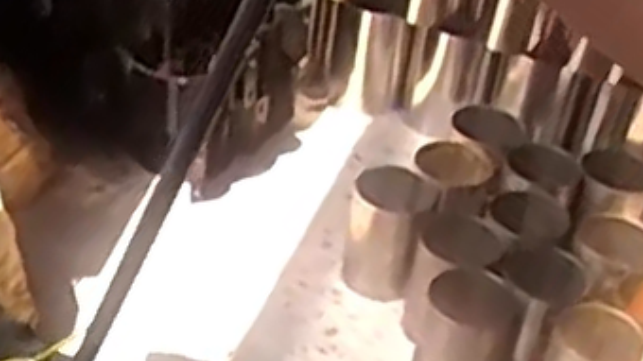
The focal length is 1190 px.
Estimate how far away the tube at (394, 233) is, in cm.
139.3
